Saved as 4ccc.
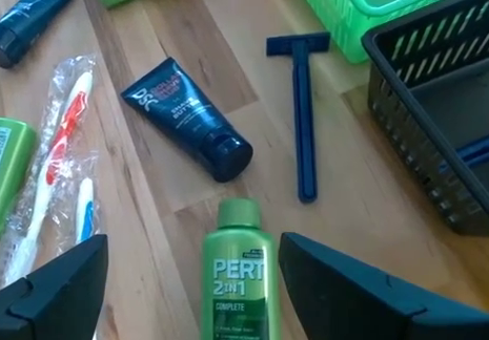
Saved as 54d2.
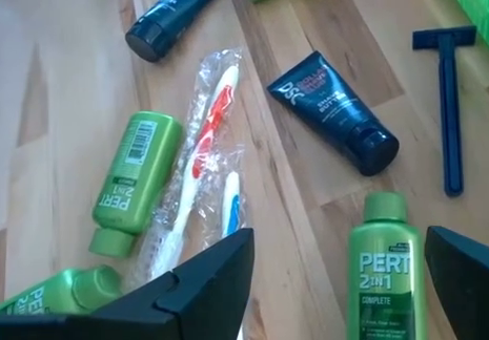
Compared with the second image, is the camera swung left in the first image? No
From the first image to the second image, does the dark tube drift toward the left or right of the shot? Right
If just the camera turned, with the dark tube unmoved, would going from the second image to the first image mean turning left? No
